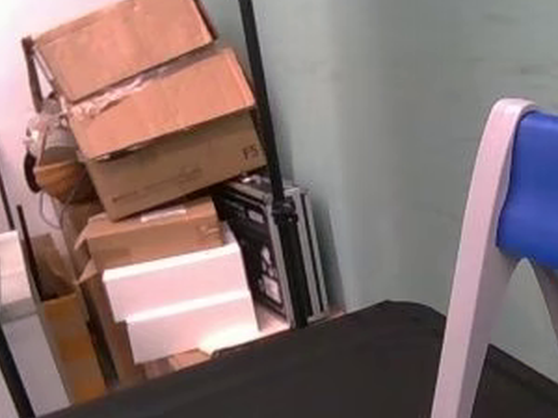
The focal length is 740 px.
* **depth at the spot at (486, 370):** 2.1 feet
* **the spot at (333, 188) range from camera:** 5.3 feet
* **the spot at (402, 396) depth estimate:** 2.0 feet
